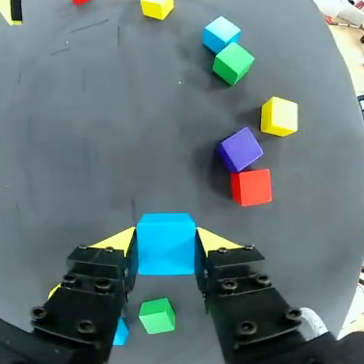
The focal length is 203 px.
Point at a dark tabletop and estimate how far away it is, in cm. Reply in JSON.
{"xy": [89, 140], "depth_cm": 21.1}
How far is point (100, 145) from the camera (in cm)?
21.0
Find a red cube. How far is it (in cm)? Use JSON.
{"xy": [250, 187], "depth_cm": 16.5}
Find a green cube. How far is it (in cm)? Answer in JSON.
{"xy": [157, 316], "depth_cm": 15.7}
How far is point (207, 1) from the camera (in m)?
0.224
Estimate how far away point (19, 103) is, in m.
0.226
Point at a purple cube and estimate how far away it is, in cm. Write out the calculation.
Location: (240, 149)
Edge pixels: (230, 135), (249, 165)
Size in pixels = sqrt((249 - 230)^2 + (165 - 135)^2) = 36 px
True size ≈ 3.1 cm
Distance from the camera = focal length * true size / size in pixels = 203 * 3.1 / 36 = 17.5 cm
